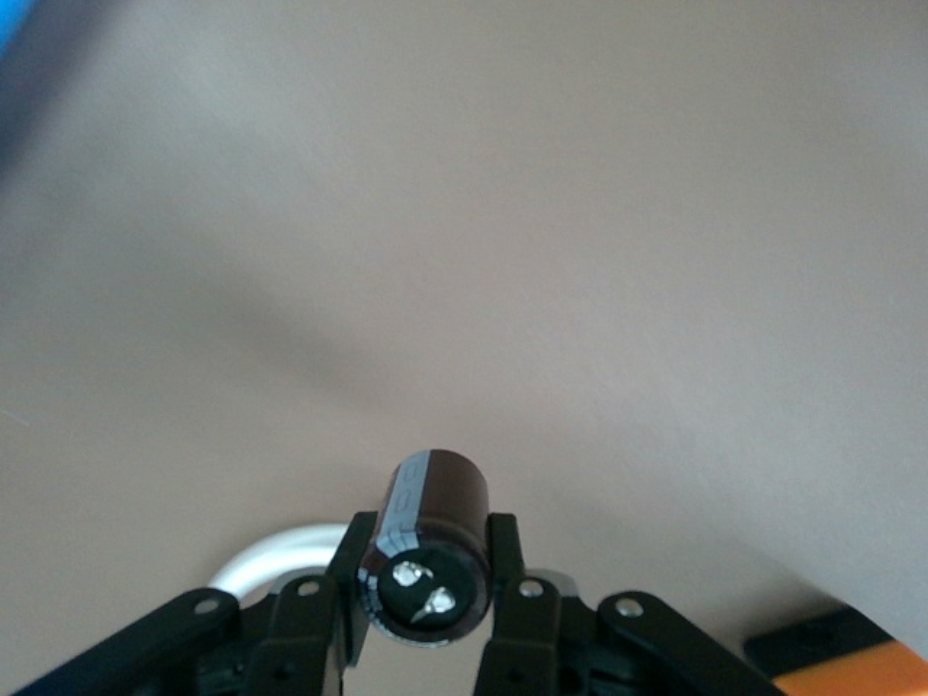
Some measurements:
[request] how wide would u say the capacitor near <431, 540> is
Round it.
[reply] 3 centimetres.
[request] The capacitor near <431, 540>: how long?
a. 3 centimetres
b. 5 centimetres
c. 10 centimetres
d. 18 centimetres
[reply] b
